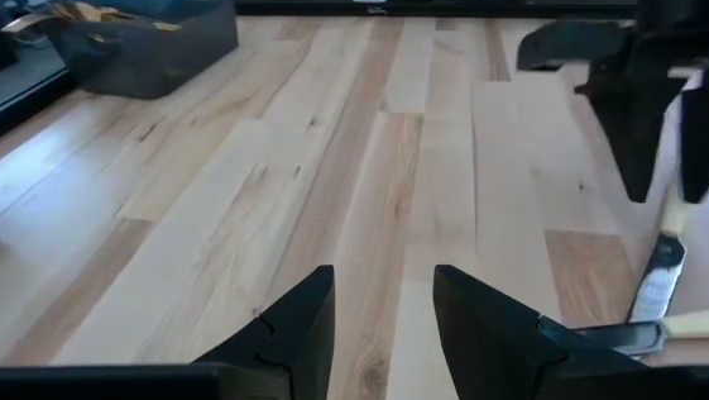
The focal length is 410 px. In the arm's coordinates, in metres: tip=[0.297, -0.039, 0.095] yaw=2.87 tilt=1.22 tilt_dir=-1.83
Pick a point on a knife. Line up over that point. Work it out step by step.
Knife: at (637, 339)
Where the gripper would land: below the picture
Error right in the picture: about 0.132 m
Error up in the picture: about 0.044 m
Picture right, in the arm's axes = (cos(yaw), sin(yaw)) = (cos(2.87), sin(2.87)) = (-0.963, 0.268)
Picture up, in the arm's axes = (-sin(yaw), cos(yaw)) = (-0.268, -0.963)
Move = error right * picture right + error up * picture up = 0.132 * (-0.963, 0.268) + 0.044 * (-0.268, -0.963) = (-0.139, -0.007) m
Target = tip + move = (0.297, -0.039) + (-0.139, -0.007) = (0.158, -0.046) m
Length of the move = sqrt((-0.139)^2 + (-0.007)^2) = 0.139 m
Lined up before the move (within 0.02 m)? 0.139 >= 0.02, so no
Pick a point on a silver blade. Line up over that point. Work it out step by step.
Silver blade: at (656, 289)
Where the gripper would land: below the picture
Error right in the picture: about 0.160 m
Error up in the picture: about 0.076 m
Picture right, in the arm's axes = (cos(yaw), sin(yaw)) = (cos(2.87), sin(2.87)) = (-0.963, 0.268)
Picture up, in the arm's axes = (-sin(yaw), cos(yaw)) = (-0.268, -0.963)
Move = error right * picture right + error up * picture up = 0.160 * (-0.963, 0.268) + 0.076 * (-0.268, -0.963) = (-0.174, -0.030) m
Target = tip + move = (0.297, -0.039) + (-0.174, -0.030) = (0.123, -0.069) m
Length of the move = sqrt((-0.174)^2 + (-0.030)^2) = 0.177 m
Lined up before the move (within 0.02 m)? 0.177 >= 0.02, so no
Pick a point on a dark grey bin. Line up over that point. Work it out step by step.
Dark grey bin: at (132, 61)
Where the gripper would land: below the picture
Error right in the picture: about -0.232 m
Error up in the picture: about 0.341 m
Picture right, in the arm's axes = (cos(yaw), sin(yaw)) = (cos(2.87), sin(2.87)) = (-0.963, 0.268)
Picture up, in the arm's axes = (-sin(yaw), cos(yaw)) = (-0.268, -0.963)
Move = error right * picture right + error up * picture up = -0.232 * (-0.963, 0.268) + 0.341 * (-0.268, -0.963) = (0.132, -0.391) m
Target = tip + move = (0.297, -0.039) + (0.132, -0.391) = (0.429, -0.430) m
Length of the move = sqrt(0.132^2 + (-0.391)^2) = 0.413 m
Lined up before the move (within 0.02 m)? 0.413 >= 0.02, so no
